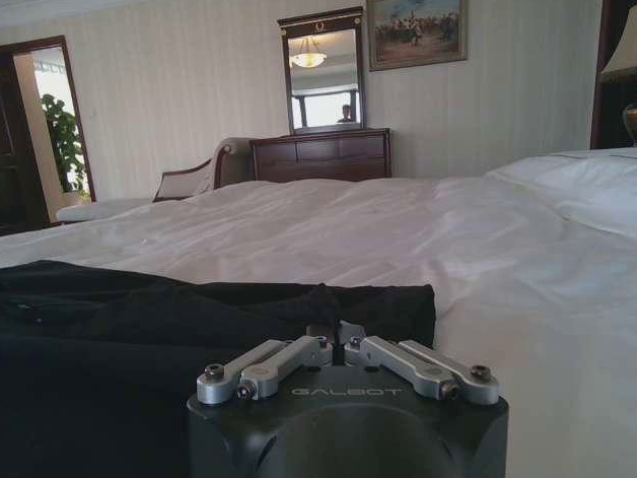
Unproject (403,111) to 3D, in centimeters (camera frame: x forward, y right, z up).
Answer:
(344.9, 73.5, 110.9)

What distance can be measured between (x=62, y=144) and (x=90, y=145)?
871 mm

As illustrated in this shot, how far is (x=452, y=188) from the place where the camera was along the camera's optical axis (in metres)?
1.081

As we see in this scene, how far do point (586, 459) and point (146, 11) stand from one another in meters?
4.600

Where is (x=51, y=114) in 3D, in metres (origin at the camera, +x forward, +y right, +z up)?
(4.669, -3.194, 1.494)

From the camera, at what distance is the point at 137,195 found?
4244 millimetres

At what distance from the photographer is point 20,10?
4.060 metres

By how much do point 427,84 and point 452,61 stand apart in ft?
0.853

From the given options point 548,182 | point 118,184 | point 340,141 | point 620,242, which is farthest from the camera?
point 118,184

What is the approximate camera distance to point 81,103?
4157 mm

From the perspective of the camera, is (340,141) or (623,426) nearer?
(623,426)

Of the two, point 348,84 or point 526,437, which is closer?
point 526,437

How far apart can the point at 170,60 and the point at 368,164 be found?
7.433 ft

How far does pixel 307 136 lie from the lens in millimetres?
3207

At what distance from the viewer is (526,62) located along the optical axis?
10.329ft

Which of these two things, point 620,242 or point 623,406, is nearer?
point 623,406

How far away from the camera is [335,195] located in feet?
3.924

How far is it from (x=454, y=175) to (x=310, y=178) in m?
1.266

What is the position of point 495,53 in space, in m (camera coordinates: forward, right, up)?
(3.185, 1.423, 1.493)

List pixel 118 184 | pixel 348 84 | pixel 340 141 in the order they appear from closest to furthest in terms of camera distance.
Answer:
pixel 340 141 → pixel 348 84 → pixel 118 184

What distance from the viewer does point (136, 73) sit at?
155.12 inches

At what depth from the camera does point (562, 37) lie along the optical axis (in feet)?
10.023

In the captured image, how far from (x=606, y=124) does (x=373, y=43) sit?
1916 millimetres
